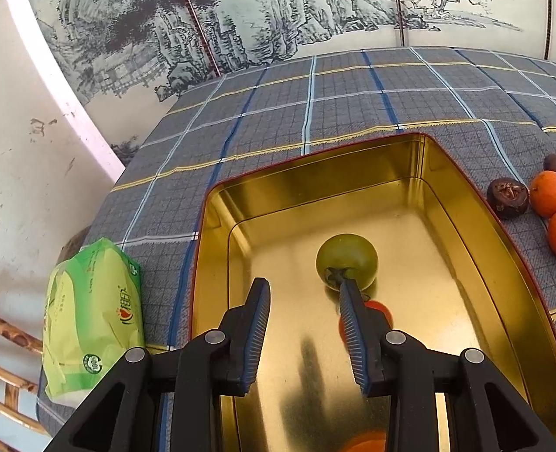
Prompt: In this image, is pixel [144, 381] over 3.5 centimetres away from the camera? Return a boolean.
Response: True

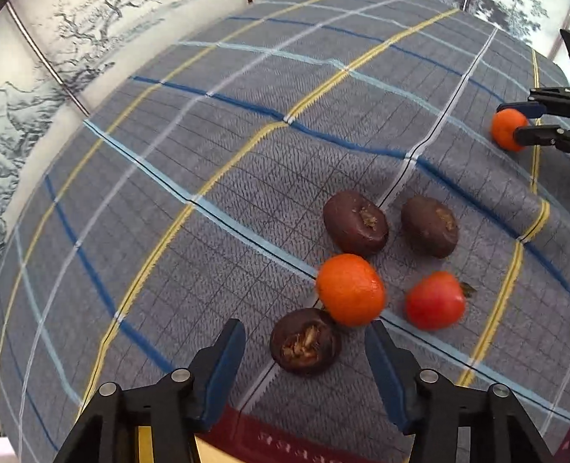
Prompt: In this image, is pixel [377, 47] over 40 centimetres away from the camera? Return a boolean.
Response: False

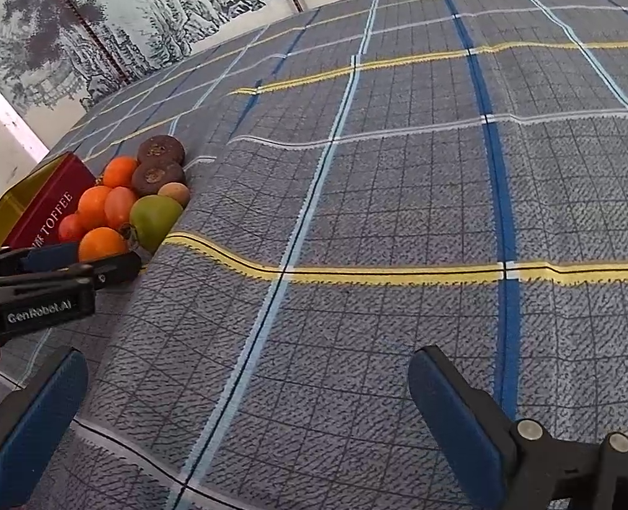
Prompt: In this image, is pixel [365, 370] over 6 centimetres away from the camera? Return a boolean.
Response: True

